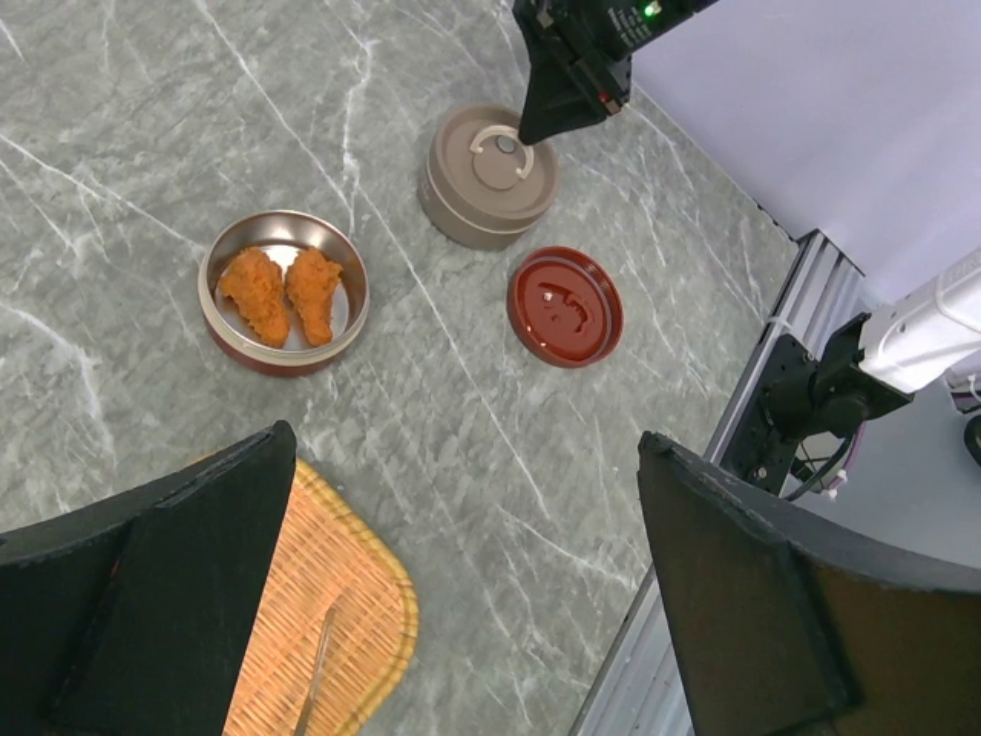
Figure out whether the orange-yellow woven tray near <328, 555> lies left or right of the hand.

Left.

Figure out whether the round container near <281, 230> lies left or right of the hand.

Left.

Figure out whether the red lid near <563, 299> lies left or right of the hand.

Right.

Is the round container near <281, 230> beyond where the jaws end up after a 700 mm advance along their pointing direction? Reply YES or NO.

NO.

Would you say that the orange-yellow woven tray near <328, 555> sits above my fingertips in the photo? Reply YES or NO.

NO.

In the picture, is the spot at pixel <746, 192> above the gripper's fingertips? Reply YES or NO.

YES.

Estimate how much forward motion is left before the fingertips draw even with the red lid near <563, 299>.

335 mm.

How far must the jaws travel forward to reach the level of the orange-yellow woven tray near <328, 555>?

81 mm.

